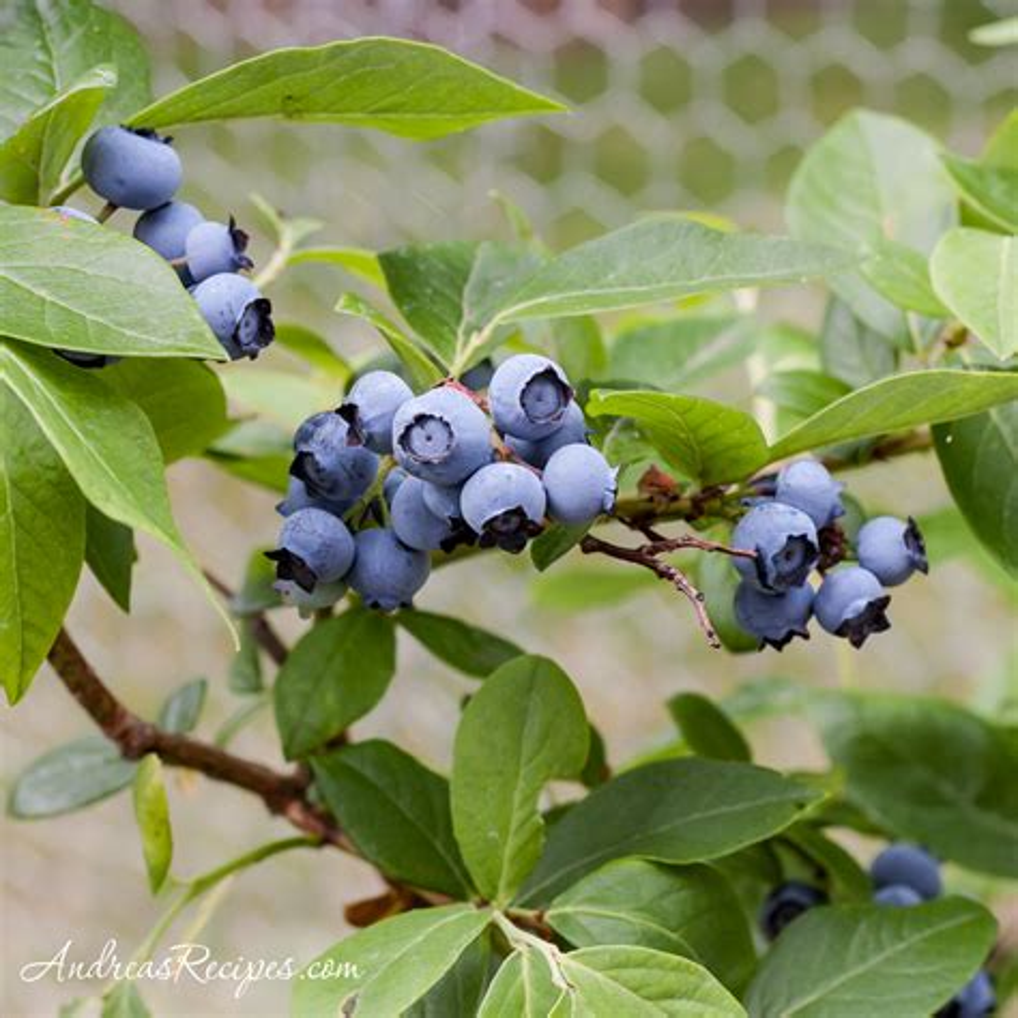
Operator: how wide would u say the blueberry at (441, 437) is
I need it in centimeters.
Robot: 1.4 cm.
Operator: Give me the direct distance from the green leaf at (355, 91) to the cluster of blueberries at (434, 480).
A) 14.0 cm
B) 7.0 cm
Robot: B
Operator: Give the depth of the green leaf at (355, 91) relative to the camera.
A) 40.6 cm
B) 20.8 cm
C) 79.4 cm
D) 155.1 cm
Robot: A
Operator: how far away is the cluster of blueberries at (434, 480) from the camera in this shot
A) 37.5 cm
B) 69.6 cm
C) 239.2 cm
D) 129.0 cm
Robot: A
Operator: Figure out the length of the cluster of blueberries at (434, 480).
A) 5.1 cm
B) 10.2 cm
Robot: A
